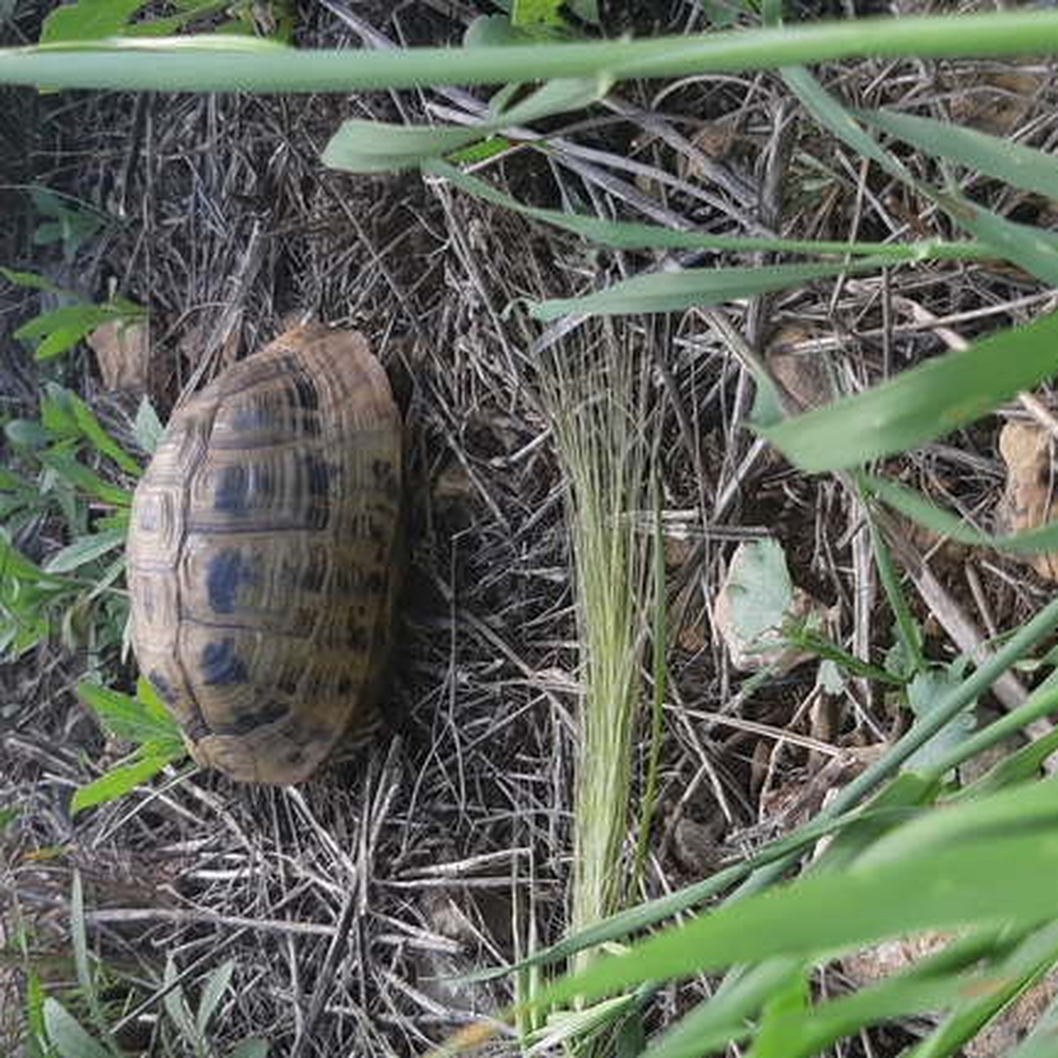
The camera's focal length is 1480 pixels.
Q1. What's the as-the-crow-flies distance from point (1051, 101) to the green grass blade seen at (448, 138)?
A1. Around 34.5 cm.

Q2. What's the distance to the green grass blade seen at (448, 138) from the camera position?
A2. Close to 50.8 cm.

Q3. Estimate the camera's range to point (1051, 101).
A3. Roughly 69.5 cm from the viewpoint.

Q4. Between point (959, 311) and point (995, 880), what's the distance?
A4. About 43.6 cm.

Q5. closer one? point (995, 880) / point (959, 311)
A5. I'd say point (995, 880).

